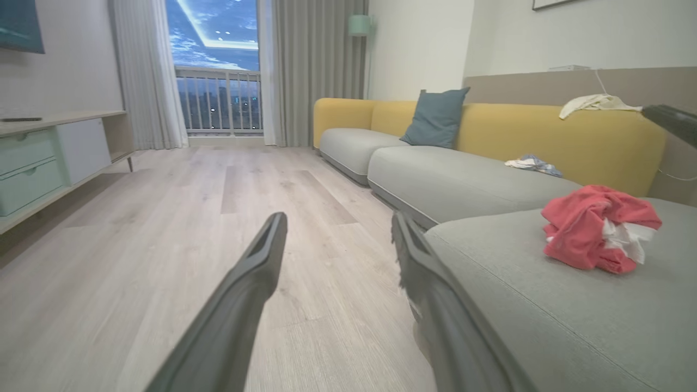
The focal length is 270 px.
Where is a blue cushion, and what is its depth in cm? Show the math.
Position in the image: (436, 117)
Opposite edges: (415, 110), (461, 121)
Span in pixels = sqrt((461 - 415)^2 + (121 - 110)^2) = 47 px
Physical span: about 36.9 cm
Depth = focal length * physical span / span in pixels = 270 * 36.9 / 47 = 212.0 cm
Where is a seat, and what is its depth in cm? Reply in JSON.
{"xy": [517, 283], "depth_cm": 45.9}
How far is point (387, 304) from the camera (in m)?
0.883
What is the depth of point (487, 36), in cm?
223.7
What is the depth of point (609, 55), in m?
1.512
